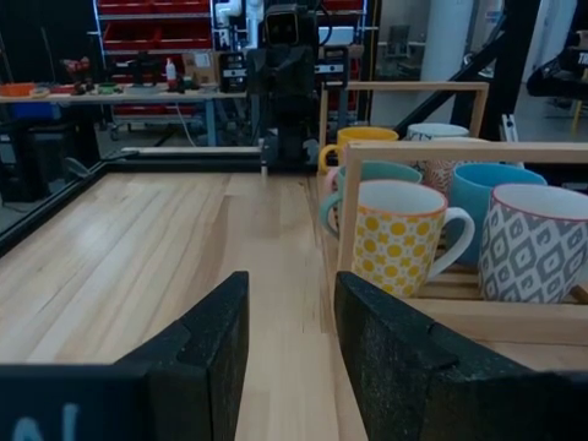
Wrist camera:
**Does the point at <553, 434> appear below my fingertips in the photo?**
Yes.

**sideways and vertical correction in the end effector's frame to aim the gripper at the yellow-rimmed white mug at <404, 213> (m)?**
Move 0.101 m right and 0.044 m down.

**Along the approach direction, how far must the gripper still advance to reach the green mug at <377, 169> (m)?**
Around 0.372 m to go.

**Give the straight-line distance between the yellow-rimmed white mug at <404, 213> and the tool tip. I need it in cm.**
22.9 cm in a straight line.

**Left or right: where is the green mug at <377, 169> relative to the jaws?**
Right.

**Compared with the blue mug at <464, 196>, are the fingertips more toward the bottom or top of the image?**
The fingertips are closer to the bottom edge than the blue mug at <464, 196>.

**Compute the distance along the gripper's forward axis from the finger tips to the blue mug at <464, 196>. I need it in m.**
0.302 m in the pointing direction.

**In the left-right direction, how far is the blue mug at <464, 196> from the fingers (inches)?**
Just about 7.9 in right.

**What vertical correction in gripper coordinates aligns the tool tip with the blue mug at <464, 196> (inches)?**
Move the gripper 2.3 in down.

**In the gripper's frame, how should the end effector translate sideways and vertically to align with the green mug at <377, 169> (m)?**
Move 0.126 m right and 0.045 m down.

